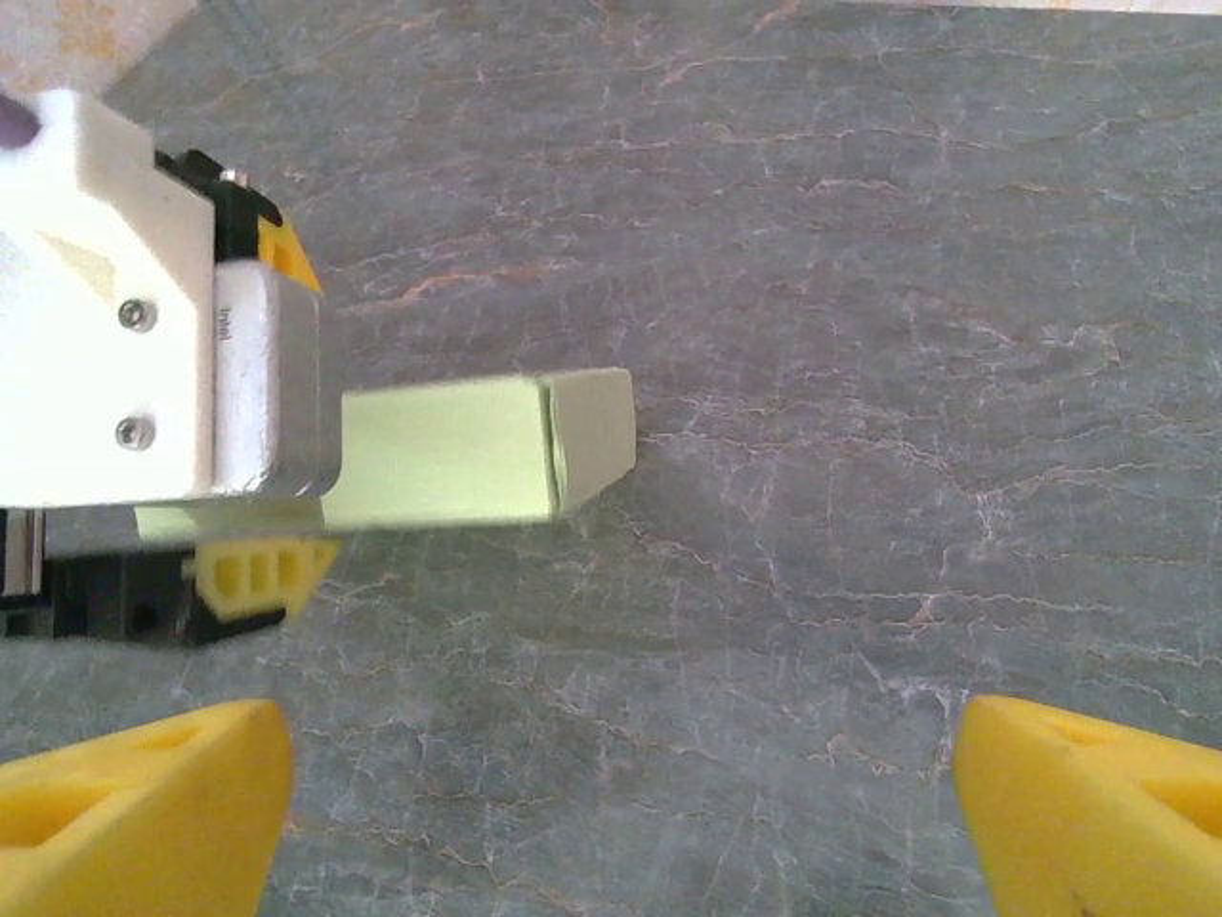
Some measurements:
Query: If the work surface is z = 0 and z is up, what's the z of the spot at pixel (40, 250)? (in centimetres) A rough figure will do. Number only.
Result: 20
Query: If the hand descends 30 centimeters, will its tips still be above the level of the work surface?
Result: no
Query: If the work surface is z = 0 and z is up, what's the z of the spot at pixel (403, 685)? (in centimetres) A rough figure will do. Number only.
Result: 0
